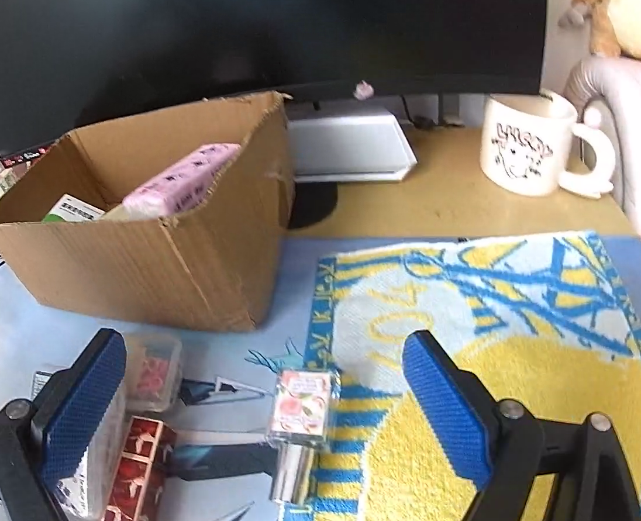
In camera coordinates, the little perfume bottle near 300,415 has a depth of 6.6 in.
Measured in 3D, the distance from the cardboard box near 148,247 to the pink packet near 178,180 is 2.6 in.
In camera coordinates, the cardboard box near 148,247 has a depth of 6.6 in.
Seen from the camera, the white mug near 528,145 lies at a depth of 10.7 in.
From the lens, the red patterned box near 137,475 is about 5.7 in away.
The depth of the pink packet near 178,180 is 8.5 in.
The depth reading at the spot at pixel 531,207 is 11.6 in.
